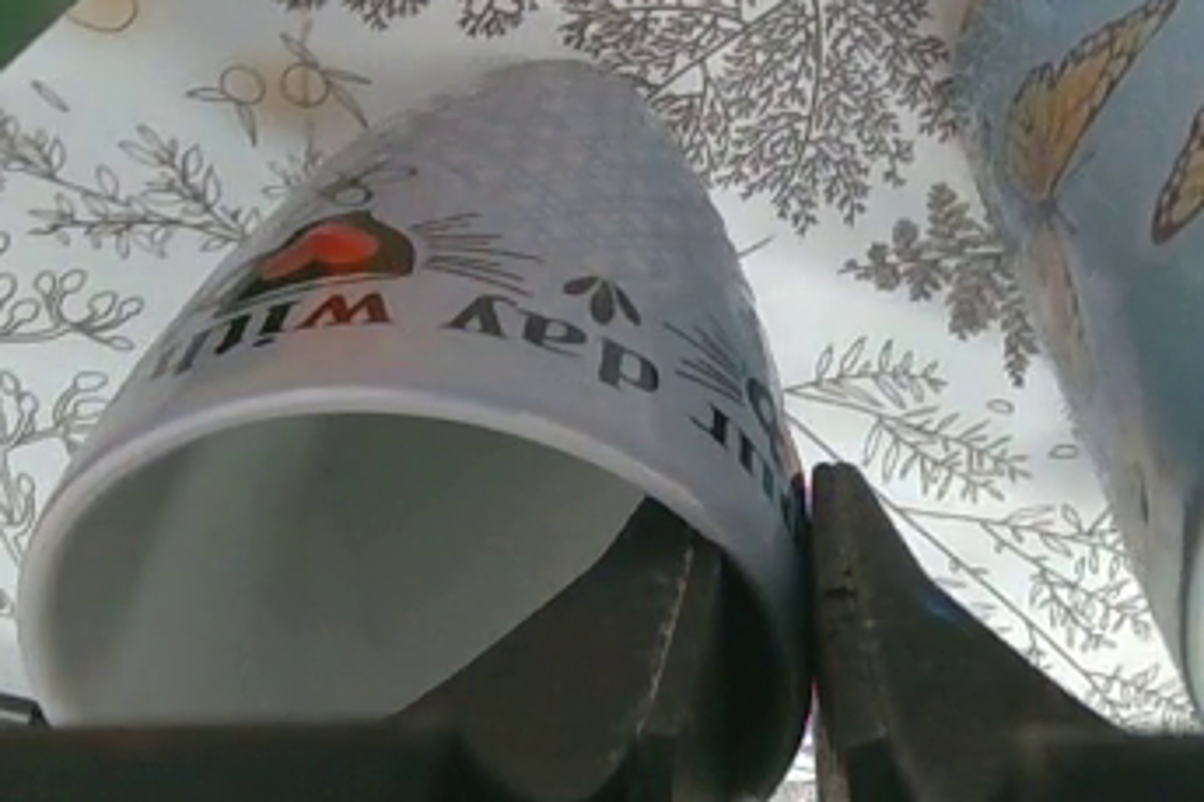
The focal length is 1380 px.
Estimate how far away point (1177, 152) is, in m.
0.125
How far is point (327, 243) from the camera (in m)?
0.122
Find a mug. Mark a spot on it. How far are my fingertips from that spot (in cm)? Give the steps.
Where the fingertips would meet: at (771, 483), depth ~ 14.9 cm
Mug: at (481, 341), depth ~ 11.0 cm
Ahead = object depth - fingertip depth = 11.0 - 14.9 = -3.9 cm
Right of the fingertips ~ -2.3 cm
Down from the fingertips ~ -1.6 cm
Straight-line distance = sqrt(ahead**2 + right**2 + down**2) = sqrt((-3.9)**2 + (-2.3)**2 + (-1.6)**2) = 4.8 cm
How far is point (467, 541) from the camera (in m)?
0.165
